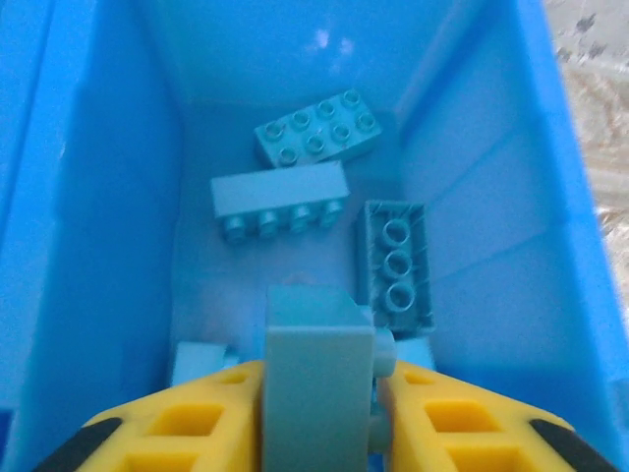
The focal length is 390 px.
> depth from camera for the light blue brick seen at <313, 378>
0.066 m
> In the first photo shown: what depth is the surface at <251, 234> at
0.201 m
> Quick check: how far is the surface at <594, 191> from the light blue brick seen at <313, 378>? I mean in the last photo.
0.262 m
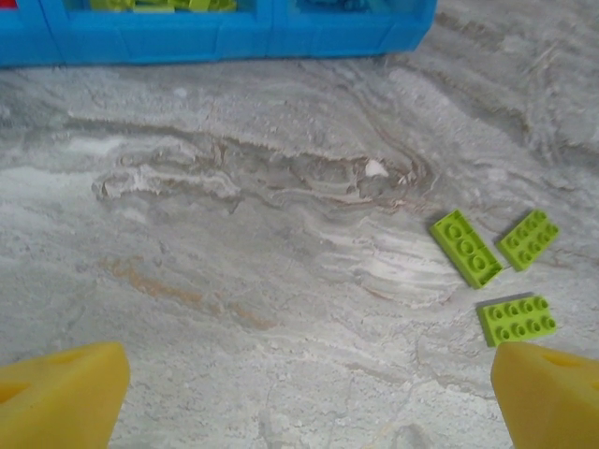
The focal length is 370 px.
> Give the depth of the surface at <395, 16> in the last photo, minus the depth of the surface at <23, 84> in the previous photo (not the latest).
0.226 m
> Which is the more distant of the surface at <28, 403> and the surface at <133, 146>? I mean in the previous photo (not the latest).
the surface at <133, 146>
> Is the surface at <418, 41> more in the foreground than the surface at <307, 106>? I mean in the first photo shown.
yes
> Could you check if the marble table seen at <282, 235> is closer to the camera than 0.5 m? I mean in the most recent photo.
yes
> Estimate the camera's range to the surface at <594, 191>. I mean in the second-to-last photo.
0.249 m
